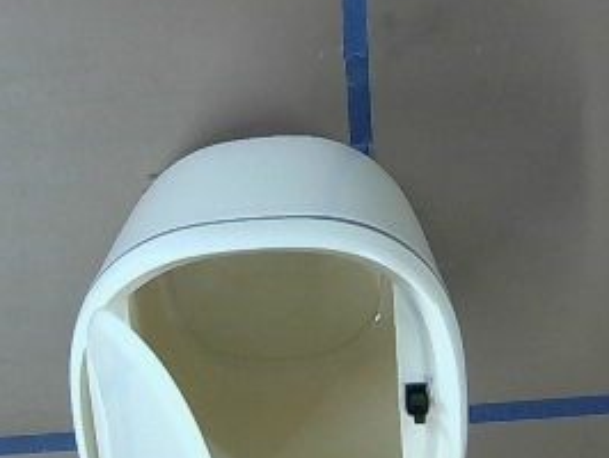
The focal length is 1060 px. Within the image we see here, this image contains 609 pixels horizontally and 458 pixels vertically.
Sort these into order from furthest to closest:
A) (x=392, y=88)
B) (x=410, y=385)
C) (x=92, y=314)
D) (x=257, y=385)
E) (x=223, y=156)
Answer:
(x=257, y=385) → (x=392, y=88) → (x=223, y=156) → (x=410, y=385) → (x=92, y=314)

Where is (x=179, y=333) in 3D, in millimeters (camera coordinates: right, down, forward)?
(-57, 47, 489)

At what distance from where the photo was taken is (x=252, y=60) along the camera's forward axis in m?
0.447

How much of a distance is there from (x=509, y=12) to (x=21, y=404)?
0.943 feet

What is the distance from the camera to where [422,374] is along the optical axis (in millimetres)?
355

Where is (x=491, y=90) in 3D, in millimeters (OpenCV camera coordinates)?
(80, -60, 453)

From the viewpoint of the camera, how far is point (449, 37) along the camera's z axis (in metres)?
0.444

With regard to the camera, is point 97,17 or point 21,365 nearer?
point 97,17

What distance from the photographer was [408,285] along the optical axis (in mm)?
340

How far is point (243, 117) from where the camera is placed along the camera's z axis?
1.498 feet

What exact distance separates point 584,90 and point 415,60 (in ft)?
0.245

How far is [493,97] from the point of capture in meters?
0.454

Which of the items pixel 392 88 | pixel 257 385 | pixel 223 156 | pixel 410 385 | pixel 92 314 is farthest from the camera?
pixel 257 385

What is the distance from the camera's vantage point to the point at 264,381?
48.9 cm

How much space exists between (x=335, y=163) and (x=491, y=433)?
0.177m

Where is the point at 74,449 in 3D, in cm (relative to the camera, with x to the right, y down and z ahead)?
(-10.9, 10.4, 51.8)

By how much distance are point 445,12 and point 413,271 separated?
0.481 feet

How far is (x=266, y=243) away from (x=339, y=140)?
13.8 cm

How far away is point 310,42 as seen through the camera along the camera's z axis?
0.444 metres

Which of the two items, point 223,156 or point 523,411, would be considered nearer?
point 223,156

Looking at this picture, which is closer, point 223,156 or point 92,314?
point 92,314

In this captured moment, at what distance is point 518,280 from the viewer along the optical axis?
0.487 meters

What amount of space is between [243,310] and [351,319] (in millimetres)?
49
